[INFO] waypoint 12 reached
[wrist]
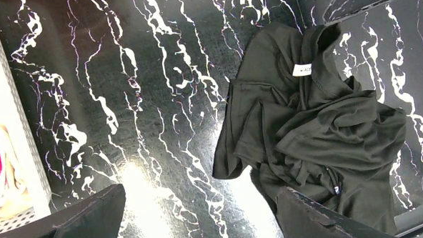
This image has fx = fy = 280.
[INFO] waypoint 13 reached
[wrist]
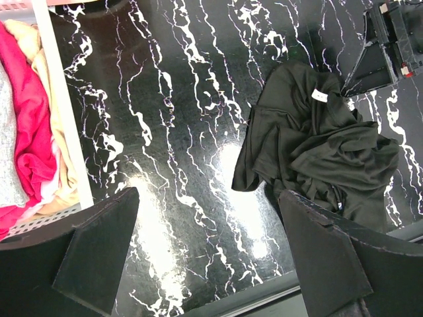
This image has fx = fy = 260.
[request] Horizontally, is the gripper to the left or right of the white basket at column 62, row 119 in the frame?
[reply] Right.
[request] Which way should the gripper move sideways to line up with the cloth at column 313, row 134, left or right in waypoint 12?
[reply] Right.
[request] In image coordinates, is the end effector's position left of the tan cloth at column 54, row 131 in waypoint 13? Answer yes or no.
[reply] No.
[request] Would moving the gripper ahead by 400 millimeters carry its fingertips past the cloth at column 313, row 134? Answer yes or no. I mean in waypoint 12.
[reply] Yes.
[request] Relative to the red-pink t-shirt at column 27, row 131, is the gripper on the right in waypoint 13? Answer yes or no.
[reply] Yes.
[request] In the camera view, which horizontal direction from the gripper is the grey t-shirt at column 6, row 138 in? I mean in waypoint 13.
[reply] Left.
